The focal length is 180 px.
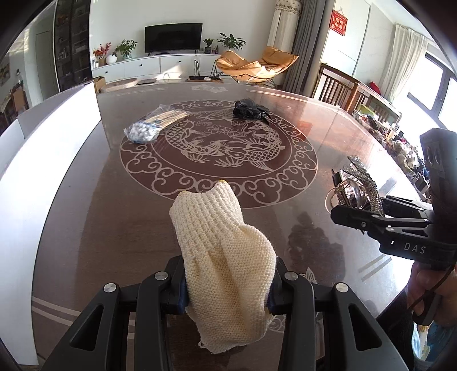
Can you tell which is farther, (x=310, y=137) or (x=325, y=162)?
(x=310, y=137)

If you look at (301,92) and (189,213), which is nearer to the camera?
(189,213)

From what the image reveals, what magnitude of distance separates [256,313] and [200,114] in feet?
1.18

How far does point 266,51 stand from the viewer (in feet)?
5.32

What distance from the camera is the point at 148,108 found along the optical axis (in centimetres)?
34.1

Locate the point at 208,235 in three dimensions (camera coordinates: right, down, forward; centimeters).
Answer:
(-0.9, 2.1, 9.5)

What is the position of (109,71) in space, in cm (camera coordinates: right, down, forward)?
(-178.1, -196.9, 173.5)

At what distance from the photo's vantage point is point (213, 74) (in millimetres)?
2133

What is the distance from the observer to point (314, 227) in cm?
19.4

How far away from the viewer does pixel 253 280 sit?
0.07 meters

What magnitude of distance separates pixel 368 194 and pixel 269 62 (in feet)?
7.27

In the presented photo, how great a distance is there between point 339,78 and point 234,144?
97.37 inches

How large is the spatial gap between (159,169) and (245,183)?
0.12 metres

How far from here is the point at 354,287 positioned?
145 millimetres

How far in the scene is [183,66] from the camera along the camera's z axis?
6.562 feet

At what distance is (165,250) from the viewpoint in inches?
6.17

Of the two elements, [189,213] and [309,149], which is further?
[309,149]
